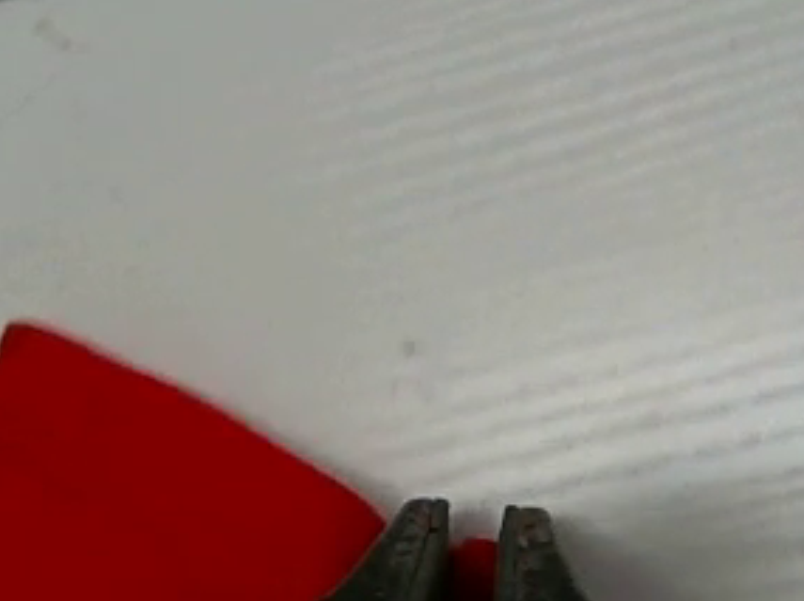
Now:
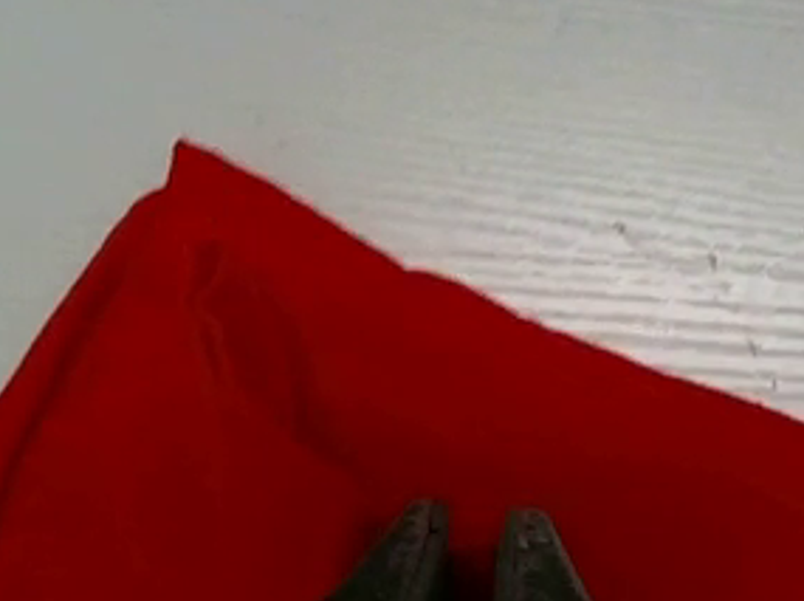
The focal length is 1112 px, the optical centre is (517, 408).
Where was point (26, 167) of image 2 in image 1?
out of view
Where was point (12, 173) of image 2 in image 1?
out of view
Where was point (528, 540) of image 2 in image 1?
on the gripper
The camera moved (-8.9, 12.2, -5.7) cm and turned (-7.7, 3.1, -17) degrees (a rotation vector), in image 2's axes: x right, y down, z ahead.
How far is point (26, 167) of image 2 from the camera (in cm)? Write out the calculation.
In image 1: out of view, so can't triangulate
Depth ≈ 22.5 cm
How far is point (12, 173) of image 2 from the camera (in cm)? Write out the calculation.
In image 1: out of view, so can't triangulate
Depth ≈ 22.5 cm
